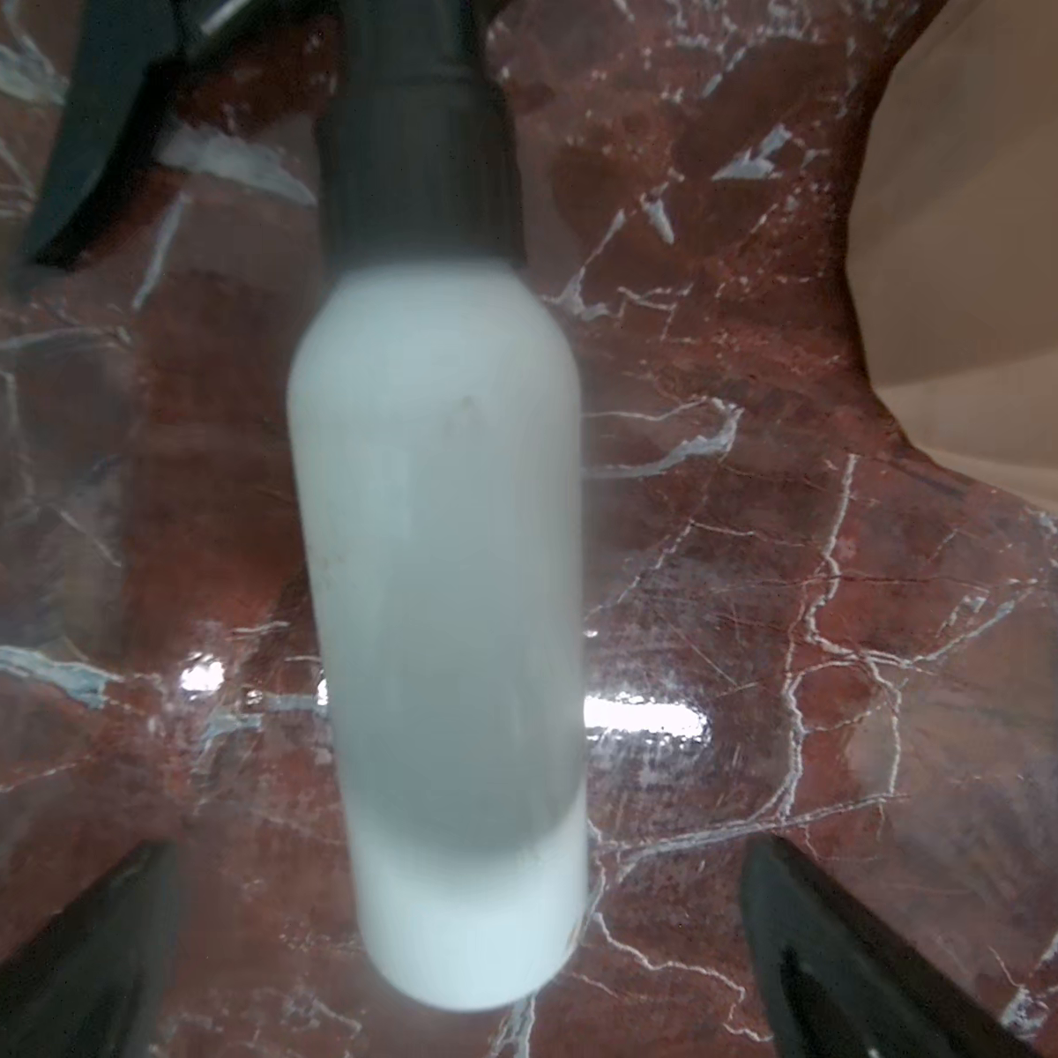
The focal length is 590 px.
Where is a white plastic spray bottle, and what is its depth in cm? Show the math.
Location: (439, 597)
Opposite edges: (298, 507), (581, 503)
Span in pixels = √((581 − 298)² + (507 − 503)²) = 283 px
Real span ≈ 4.5 cm
Distance from the camera = focal length × real span ÷ span in pixels = 590 × 4.5 ÷ 283 = 9.4 cm
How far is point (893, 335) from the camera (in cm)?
11.5
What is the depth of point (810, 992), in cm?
8.1
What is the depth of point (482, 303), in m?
0.081
